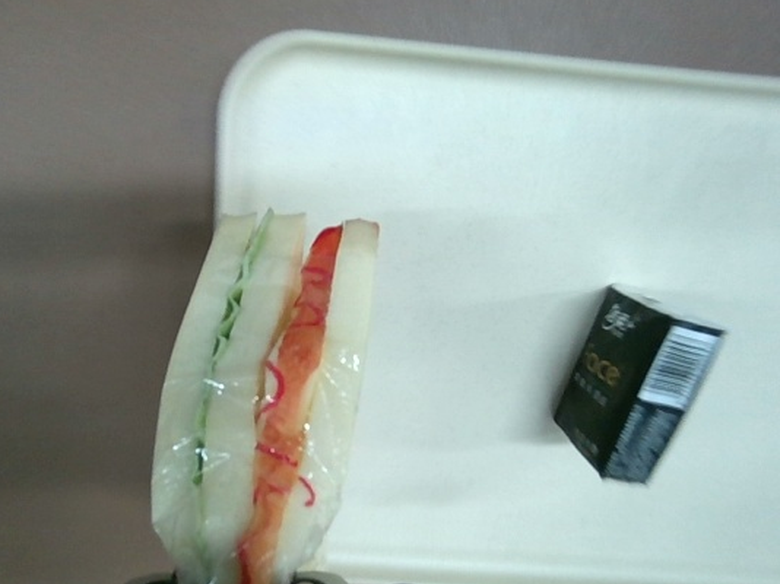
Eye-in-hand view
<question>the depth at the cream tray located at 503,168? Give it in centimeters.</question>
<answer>24.4 centimeters.</answer>
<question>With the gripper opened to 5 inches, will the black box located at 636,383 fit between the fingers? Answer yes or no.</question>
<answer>yes</answer>
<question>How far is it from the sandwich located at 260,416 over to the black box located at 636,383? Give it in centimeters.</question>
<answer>The distance is about 17.5 centimeters.</answer>
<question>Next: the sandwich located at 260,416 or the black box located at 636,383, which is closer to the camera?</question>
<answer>The sandwich sits closer.</answer>
